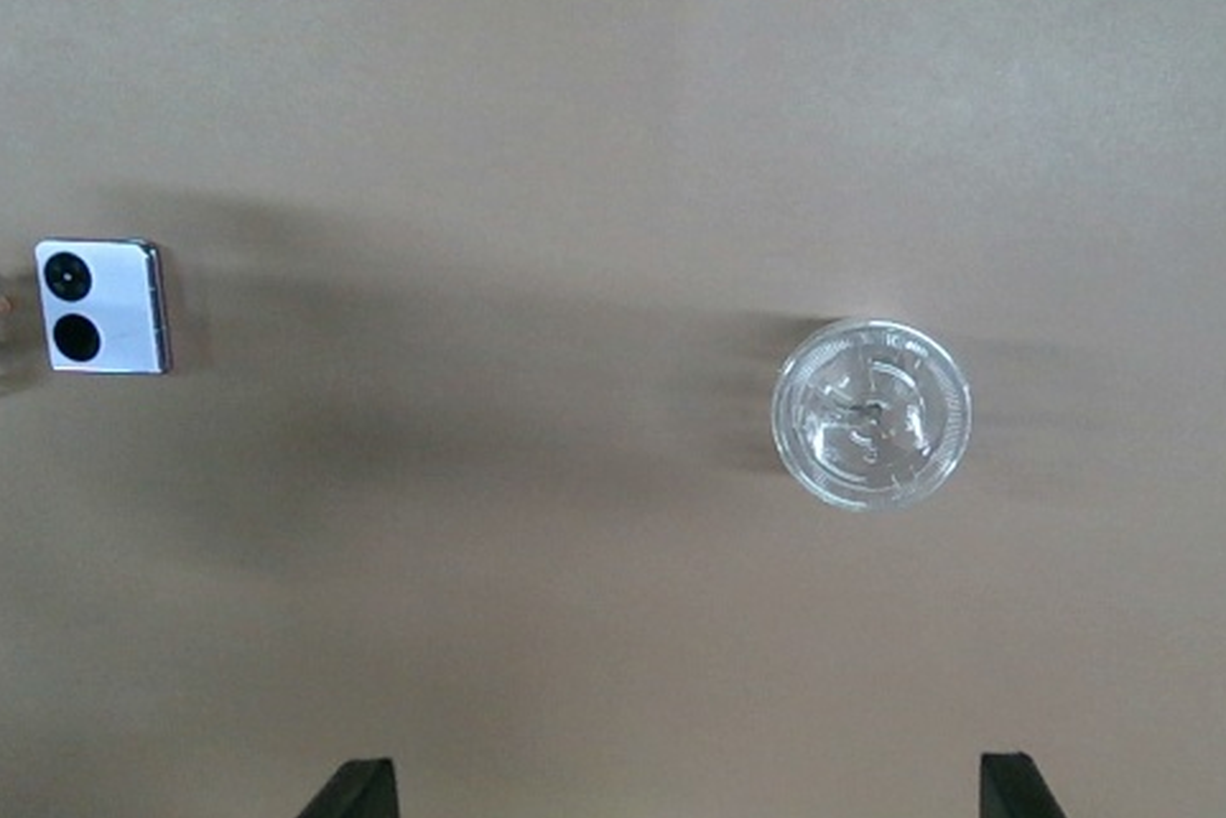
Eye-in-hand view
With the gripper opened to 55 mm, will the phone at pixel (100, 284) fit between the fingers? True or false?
false

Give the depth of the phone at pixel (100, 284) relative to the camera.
About 625 mm from the camera.

